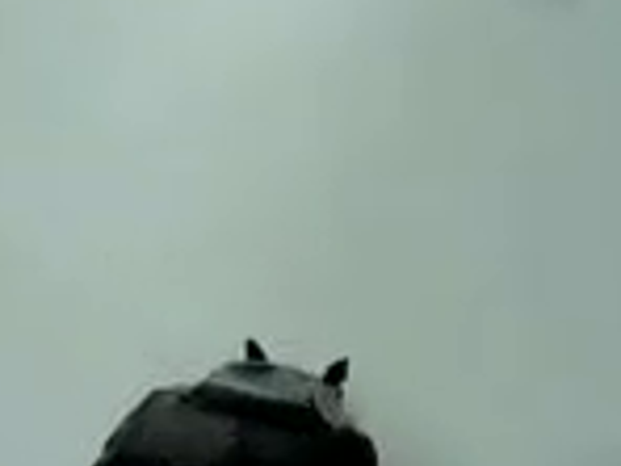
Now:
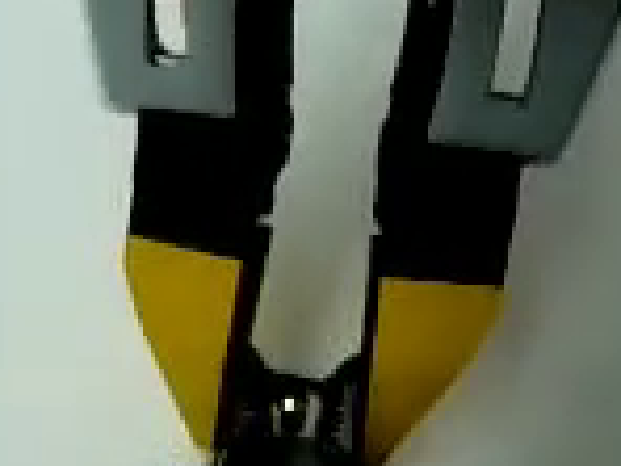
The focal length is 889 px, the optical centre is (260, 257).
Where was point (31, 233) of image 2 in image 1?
[102, 216]
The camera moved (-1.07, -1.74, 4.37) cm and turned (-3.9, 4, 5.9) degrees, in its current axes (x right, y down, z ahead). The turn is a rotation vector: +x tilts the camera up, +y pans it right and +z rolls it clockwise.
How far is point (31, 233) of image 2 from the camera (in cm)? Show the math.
Match in image 1: (102, 216)
Lens distortion: small
Corrected for the turn = (102, 216) rotated by (3.9, -4, -5.9) degrees = (30, 174)
Parallax in y = 174 - 233 = -59 px
Pixels from centre = 174 - 257 = -83 px
Depth = (focal length * move down - pixels from centre * move ahead) / parallax = (889 * (-1.74) - (-83) * 4.37) / (-59) = (-1546.86 - (-362.71)) / (-59) = -1184.15 / (-59) = 20.1 cm
